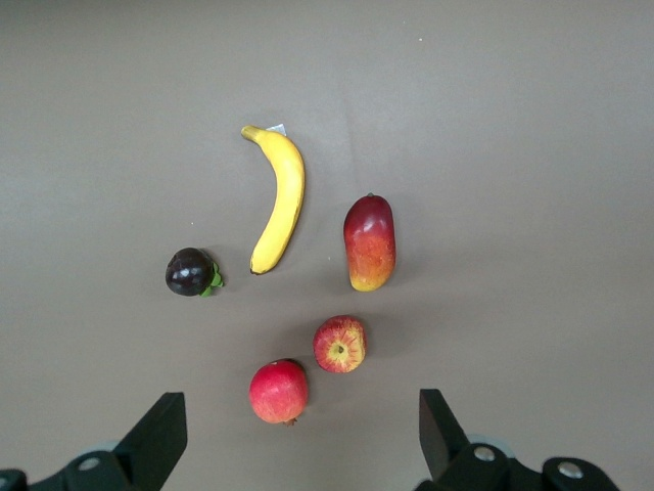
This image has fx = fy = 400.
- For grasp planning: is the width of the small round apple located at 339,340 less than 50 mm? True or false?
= False
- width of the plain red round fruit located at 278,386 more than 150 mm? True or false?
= False
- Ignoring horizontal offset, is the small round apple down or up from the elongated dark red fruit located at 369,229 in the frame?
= down
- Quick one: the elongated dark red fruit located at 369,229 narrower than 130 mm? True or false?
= True
